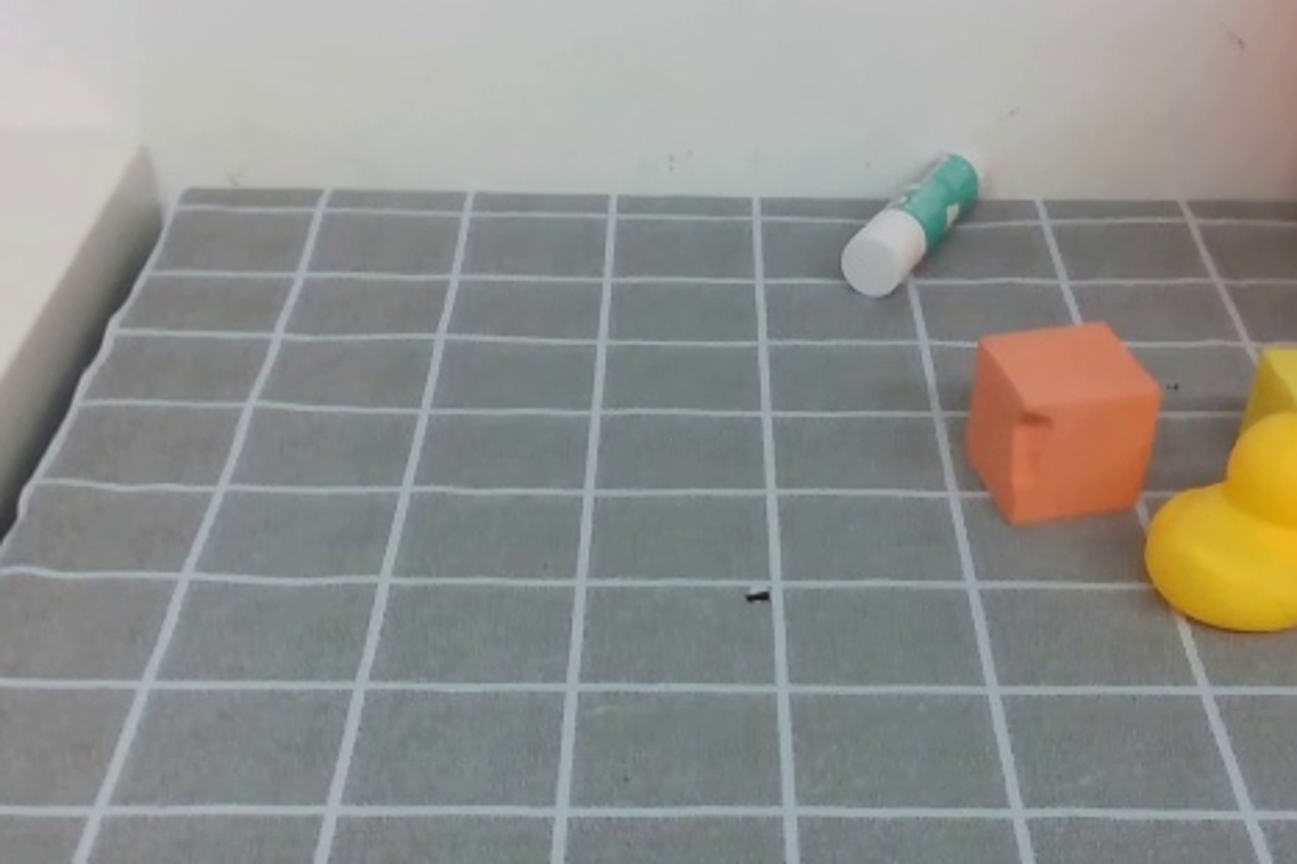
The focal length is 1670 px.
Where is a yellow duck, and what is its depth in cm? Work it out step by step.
Pixel: (1245, 554)
Edge pixels: (1241, 630), (1258, 422)
Span in the image = √((1258 - 1241)² + (630 - 422)²) = 209 px
Physical span ≈ 5.5 cm
Depth = focal length · physical span / span in the image = 1670 · 5.5 / 209 = 43.9 cm
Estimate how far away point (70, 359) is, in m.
0.546
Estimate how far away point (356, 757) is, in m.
0.391
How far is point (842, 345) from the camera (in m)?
0.541
